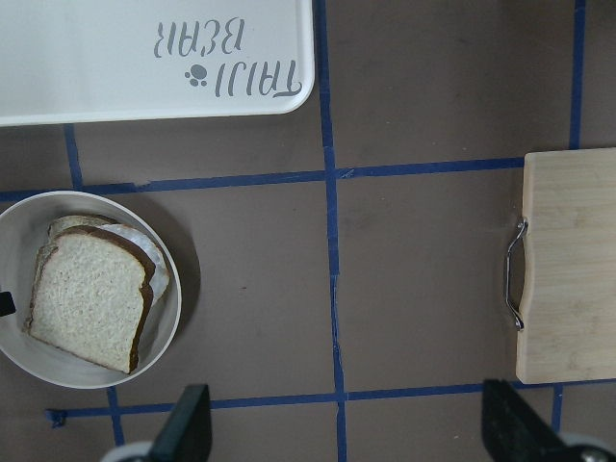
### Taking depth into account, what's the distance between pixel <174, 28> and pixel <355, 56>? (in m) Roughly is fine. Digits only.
0.17

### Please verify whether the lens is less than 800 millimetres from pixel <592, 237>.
yes

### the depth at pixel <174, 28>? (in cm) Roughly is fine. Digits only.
41

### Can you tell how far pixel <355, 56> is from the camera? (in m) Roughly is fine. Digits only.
0.42

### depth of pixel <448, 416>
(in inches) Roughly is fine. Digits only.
19

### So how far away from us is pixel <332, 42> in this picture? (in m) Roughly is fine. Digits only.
0.41

